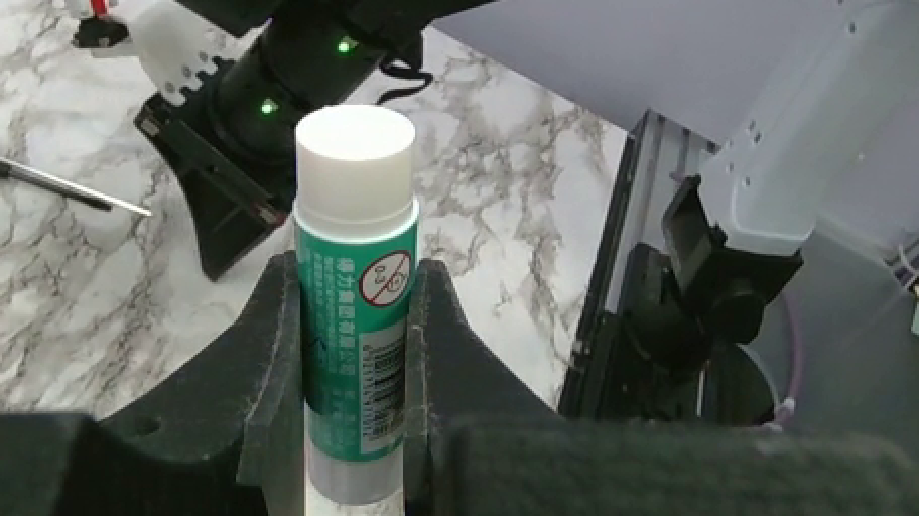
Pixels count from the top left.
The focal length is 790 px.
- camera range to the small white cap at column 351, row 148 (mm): 111
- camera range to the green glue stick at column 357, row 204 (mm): 112
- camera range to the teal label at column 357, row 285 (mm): 119
